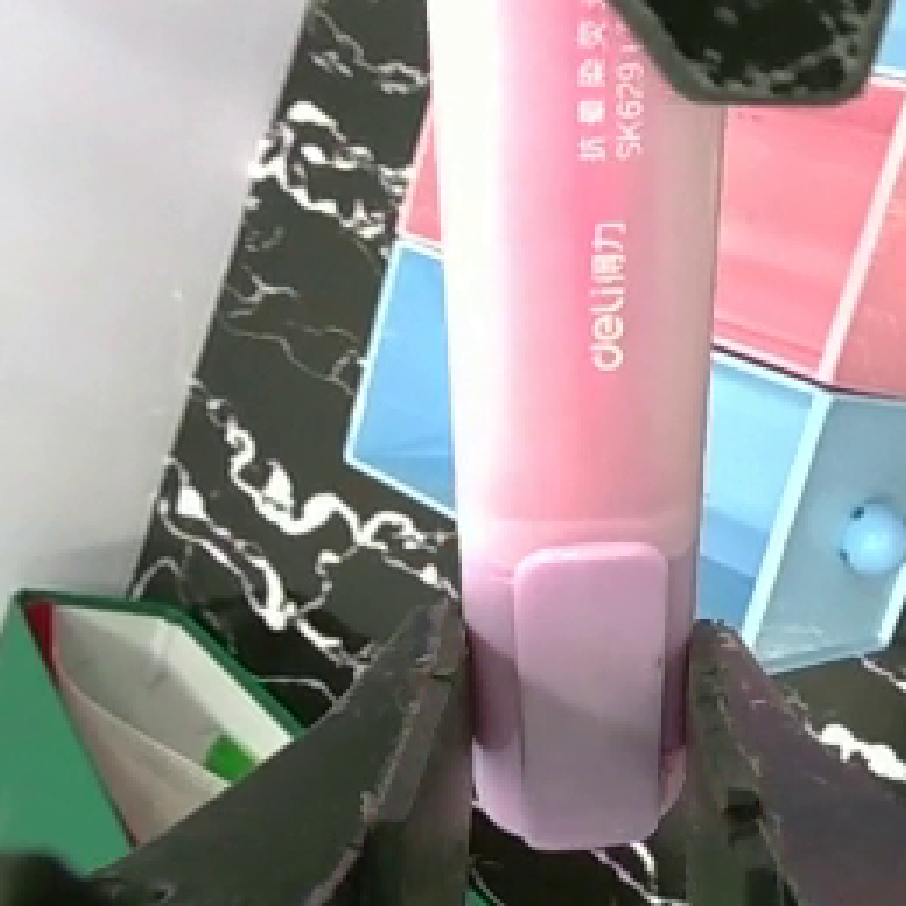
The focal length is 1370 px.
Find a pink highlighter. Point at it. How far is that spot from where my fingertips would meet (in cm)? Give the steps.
Where the fingertips would meet: pixel (589, 655), depth ≈ 14.9 cm
Pink highlighter: pixel (596, 327), depth ≈ 11.5 cm
Forward = object depth - fingertip depth = 11.5 - 14.9 = -3.4 cm
Right of the fingertips ≈ 0.1 cm
Down from the fingertips ≈ -3.2 cm
Straight-line distance = sqrt(forward^2 + right^2 + down^2) = sqrt((-3.4)^2 + 0.1^2 + (-3.2)^2) = 4.7 cm
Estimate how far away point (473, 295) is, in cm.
11.5
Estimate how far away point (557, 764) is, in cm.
13.7
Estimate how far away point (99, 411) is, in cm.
58.5
